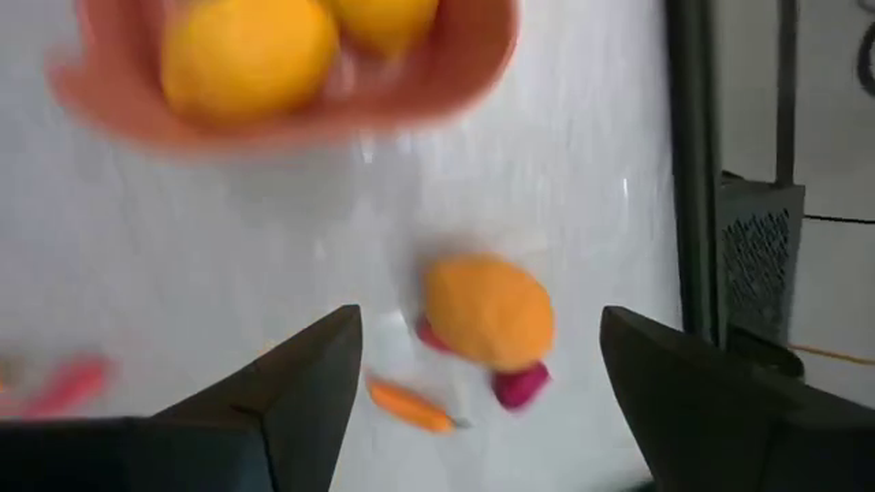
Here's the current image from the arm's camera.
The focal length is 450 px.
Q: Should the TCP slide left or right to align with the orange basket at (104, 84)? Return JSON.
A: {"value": "left"}
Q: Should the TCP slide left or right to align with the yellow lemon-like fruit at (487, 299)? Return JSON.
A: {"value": "right"}
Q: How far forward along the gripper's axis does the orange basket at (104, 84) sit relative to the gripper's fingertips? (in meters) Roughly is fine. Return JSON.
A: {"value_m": 0.06}
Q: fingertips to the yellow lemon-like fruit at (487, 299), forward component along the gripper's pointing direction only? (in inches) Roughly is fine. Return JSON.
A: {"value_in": 4}
